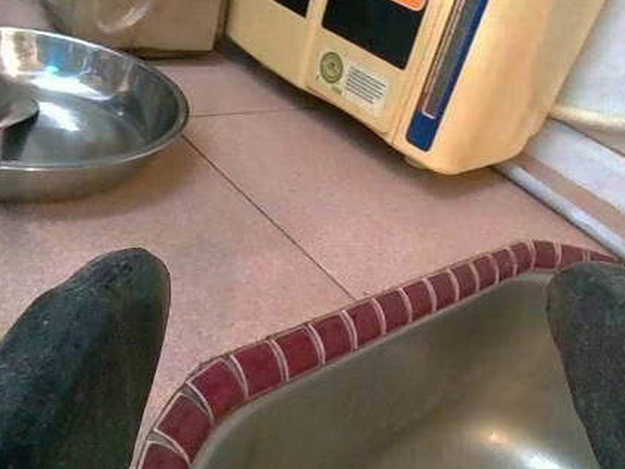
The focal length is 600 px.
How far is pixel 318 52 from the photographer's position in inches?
14.79

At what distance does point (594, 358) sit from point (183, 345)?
0.159 meters

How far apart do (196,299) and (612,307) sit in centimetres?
18.0

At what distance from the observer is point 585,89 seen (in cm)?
42.3

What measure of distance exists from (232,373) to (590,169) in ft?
1.093

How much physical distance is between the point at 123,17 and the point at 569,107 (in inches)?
12.56

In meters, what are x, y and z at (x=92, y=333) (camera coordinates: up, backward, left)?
(-0.012, -0.070, 0.026)

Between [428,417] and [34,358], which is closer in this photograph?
[34,358]

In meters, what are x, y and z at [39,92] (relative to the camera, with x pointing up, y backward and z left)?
(0.078, -0.323, 0.150)

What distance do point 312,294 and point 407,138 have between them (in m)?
0.132

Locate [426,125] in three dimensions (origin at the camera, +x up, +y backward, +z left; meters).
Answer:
(0.062, -0.335, -0.065)

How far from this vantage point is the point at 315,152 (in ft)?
1.212

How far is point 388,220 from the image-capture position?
0.325 meters

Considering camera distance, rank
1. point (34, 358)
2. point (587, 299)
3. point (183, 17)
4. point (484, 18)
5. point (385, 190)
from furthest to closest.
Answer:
1. point (183, 17)
2. point (385, 190)
3. point (484, 18)
4. point (587, 299)
5. point (34, 358)

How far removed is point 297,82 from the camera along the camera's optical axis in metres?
0.395

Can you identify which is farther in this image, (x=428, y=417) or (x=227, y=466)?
(x=428, y=417)

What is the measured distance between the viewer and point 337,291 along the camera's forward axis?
0.865 feet

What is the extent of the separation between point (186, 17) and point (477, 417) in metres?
0.331

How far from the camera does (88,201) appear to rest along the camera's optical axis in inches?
10.72

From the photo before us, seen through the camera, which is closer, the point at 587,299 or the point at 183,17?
the point at 587,299

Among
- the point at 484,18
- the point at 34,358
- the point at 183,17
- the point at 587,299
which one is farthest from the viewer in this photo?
the point at 183,17

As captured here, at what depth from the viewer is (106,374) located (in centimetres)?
7.2

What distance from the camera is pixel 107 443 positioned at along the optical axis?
0.073 metres
